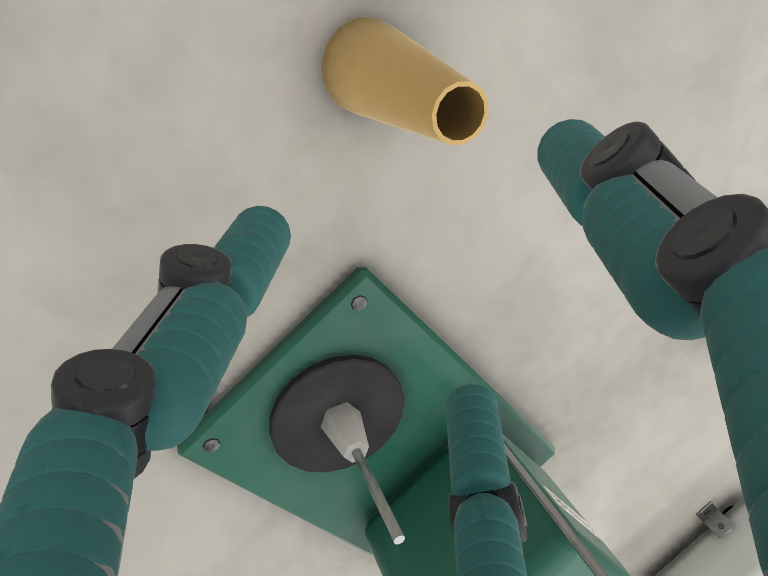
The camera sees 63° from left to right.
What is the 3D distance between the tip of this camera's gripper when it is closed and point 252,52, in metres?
0.227

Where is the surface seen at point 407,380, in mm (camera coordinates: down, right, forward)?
(69, 17, 466)

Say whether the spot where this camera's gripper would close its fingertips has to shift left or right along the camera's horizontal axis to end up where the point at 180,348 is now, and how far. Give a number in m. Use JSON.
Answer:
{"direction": "left", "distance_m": 0.048}

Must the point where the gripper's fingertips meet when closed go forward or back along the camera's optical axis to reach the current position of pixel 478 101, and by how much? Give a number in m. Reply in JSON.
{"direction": "forward", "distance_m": 0.106}

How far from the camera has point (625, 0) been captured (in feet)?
1.321

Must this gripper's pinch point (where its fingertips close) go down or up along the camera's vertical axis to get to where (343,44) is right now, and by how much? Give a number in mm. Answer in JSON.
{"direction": "up", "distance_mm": 130}

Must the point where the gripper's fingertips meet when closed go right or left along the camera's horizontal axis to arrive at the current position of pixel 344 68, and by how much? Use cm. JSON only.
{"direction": "left", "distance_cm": 3.4}

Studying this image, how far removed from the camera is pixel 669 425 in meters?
0.646

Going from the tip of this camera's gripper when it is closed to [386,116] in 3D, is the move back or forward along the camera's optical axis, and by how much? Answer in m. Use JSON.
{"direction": "forward", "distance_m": 0.138}

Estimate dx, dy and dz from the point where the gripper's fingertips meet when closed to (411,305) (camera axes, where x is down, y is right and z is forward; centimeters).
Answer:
(1.2, 0.7, 28.6)

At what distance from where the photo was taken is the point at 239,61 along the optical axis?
33.5cm

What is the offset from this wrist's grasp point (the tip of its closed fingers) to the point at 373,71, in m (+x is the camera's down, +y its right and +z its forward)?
(-0.104, -0.018, 0.136)

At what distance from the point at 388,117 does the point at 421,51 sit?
0.111 ft

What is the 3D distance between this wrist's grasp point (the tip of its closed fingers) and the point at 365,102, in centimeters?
17.8

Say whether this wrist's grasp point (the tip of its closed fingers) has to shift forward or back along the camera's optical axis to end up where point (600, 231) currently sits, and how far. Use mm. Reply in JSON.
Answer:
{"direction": "back", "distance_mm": 59}

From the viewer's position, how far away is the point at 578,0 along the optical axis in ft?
1.282

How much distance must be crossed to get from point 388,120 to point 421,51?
0.035m

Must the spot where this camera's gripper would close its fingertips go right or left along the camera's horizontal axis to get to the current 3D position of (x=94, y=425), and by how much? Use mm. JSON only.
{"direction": "left", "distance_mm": 54}

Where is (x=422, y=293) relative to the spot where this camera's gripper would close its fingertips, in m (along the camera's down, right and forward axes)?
(0.004, 0.015, 0.285)

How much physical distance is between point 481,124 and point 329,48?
118 millimetres
